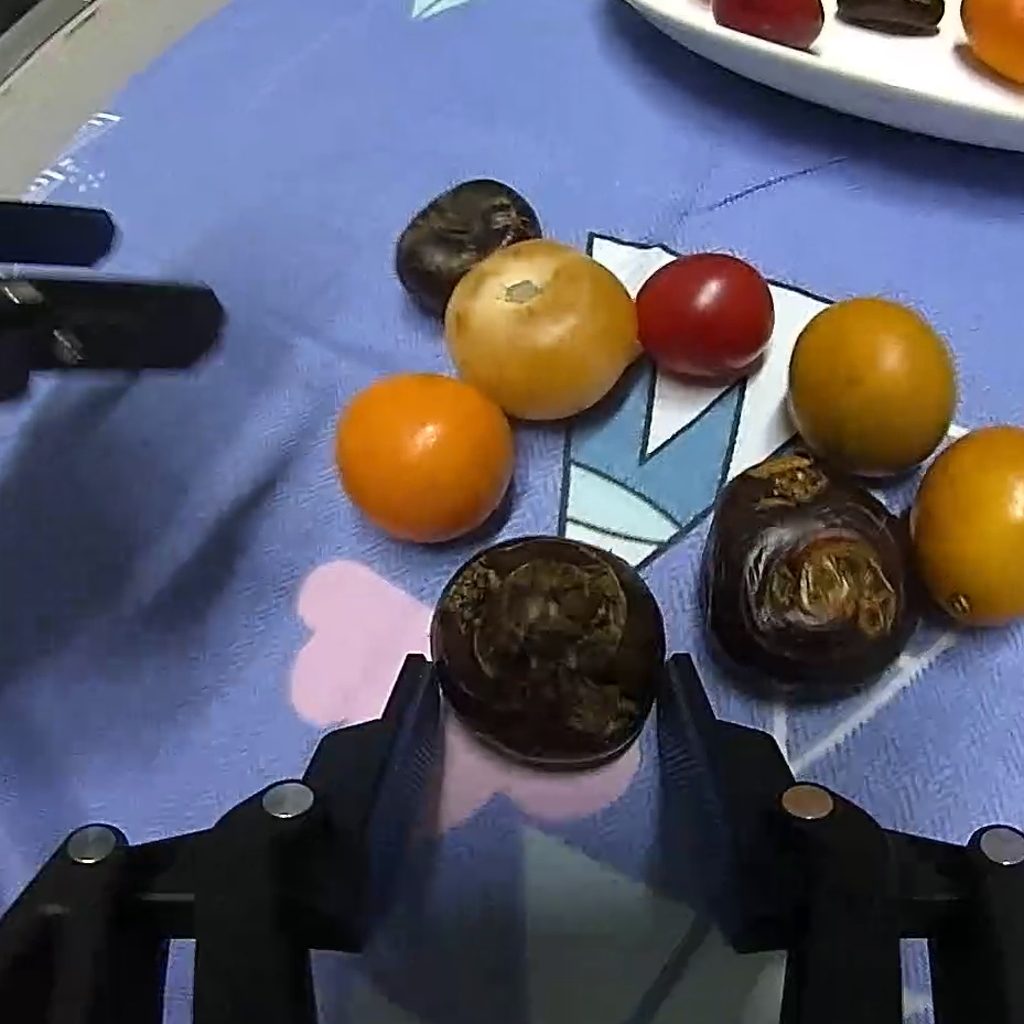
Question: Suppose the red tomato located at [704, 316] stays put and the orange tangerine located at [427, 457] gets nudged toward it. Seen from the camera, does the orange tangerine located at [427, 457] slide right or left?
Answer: Right.

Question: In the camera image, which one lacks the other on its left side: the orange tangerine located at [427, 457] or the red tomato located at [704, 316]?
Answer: The orange tangerine.

